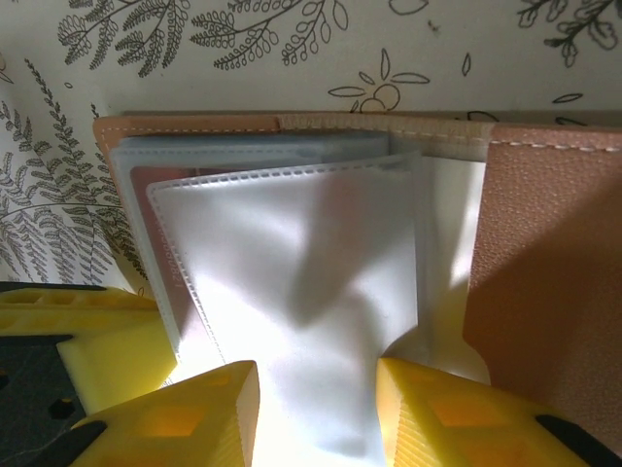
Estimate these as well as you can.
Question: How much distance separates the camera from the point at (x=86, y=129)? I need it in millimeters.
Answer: 118 millimeters.

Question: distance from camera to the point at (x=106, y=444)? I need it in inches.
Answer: I'd estimate 2.3 inches.

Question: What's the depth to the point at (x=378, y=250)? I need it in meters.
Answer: Close to 0.079 meters.

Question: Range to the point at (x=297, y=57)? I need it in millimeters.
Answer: About 77 millimeters.

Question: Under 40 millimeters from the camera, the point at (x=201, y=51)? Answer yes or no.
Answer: No.

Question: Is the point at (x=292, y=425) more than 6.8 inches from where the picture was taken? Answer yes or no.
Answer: No.

